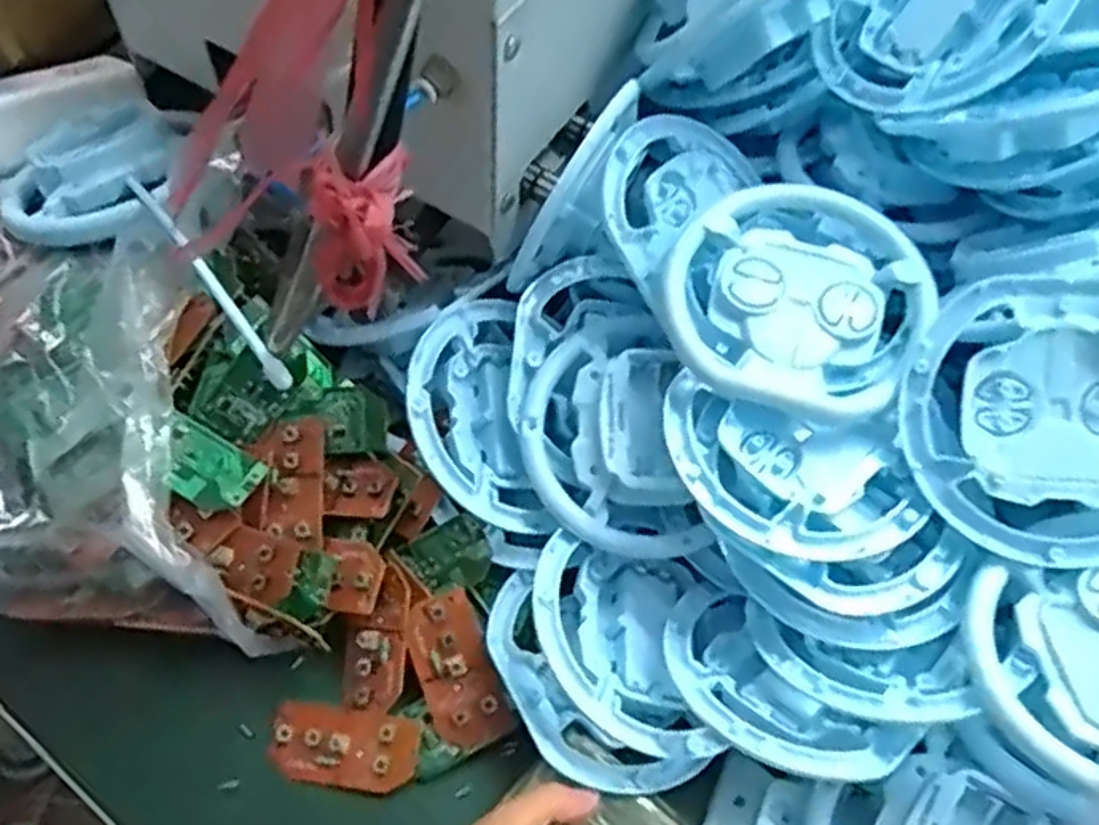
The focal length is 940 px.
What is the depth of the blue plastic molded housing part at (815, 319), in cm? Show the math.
Endpoints: (660, 303), (937, 303)
True size ≈ 10.9 cm
Size in the image = 937 − 660 = 277 px
Distance = focal length × true size ÷ size in the image = 940 × 10.9 ÷ 277 = 37.0 cm
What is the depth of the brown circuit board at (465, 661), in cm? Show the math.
Endpoints: (429, 596), (483, 749)
True size ≈ 6.6 cm
Size in the image = √((483 − 429)² + (749 − 596)²) = 162 px
Distance = focal length × true size ÷ size in the image = 940 × 6.6 ÷ 162 = 38.3 cm
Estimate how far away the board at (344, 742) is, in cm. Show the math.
Endpoints: (270, 738), (418, 762)
True size ≈ 6.0 cm
Size in the image = √((418 − 270)² + (762 − 738)²) = 150 px
Distance = focal length × true size ÷ size in the image = 940 × 6.0 ÷ 150 = 37.6 cm
